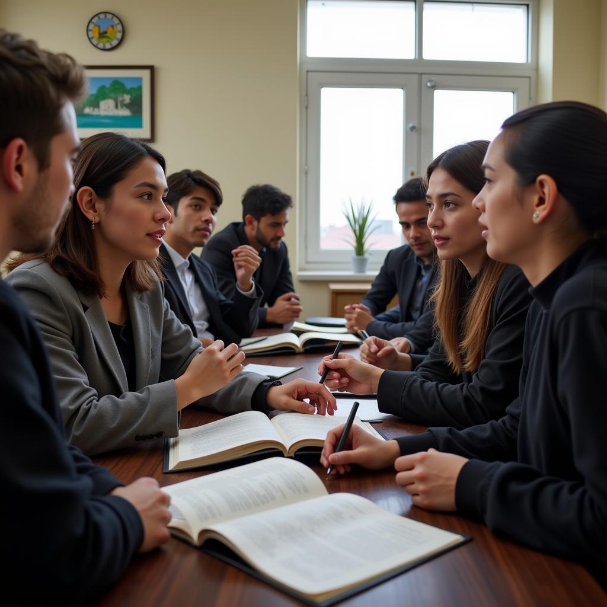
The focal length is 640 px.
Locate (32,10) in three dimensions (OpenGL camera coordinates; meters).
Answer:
(-1.96, 2.12, -4.67)

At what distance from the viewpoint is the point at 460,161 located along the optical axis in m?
1.64

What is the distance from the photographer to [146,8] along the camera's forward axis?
4668 mm

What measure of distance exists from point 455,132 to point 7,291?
497 cm

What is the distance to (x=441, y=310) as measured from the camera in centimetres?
167

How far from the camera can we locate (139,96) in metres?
4.72

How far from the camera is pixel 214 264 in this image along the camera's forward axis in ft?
11.4

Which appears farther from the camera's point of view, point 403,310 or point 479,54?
point 479,54

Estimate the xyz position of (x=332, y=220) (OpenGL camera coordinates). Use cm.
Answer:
(24, 68, -528)

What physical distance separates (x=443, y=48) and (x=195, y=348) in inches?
167

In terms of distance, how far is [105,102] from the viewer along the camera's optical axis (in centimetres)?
473

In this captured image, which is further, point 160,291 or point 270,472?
point 160,291

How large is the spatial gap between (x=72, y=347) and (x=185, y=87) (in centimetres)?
384

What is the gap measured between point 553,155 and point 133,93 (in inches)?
168

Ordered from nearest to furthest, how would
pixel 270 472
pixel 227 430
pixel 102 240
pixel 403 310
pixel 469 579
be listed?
pixel 469 579 → pixel 270 472 → pixel 227 430 → pixel 102 240 → pixel 403 310

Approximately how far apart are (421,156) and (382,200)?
0.47 meters

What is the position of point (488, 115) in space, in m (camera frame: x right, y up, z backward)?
(1.51, 1.53, -5.27)

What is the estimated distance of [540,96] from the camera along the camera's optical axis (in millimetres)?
5141

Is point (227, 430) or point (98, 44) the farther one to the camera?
point (98, 44)

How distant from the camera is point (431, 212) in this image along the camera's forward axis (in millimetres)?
1725

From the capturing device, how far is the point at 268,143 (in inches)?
190

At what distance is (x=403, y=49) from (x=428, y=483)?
4791mm

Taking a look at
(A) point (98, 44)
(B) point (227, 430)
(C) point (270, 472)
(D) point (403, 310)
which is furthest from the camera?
(A) point (98, 44)
